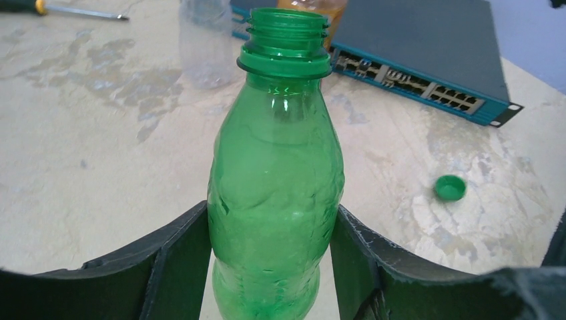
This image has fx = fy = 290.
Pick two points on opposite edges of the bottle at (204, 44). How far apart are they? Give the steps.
Real size ≈ 5.5 cm
Edge pixels: (179, 44), (231, 44)
Size in the image = 231 − 179 = 52 px
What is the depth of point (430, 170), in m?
0.339
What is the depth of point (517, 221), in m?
0.320
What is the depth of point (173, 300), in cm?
9.2
